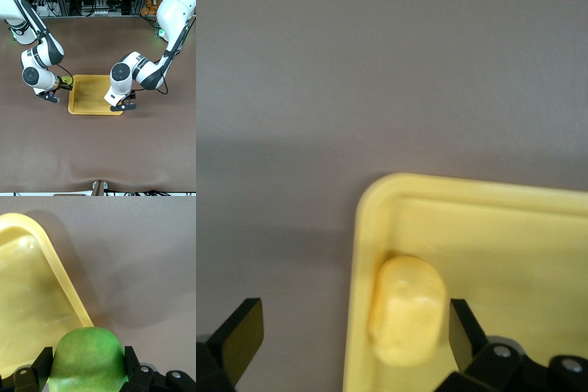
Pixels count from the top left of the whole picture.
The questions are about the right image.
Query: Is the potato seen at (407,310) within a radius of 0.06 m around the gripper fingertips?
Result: nope
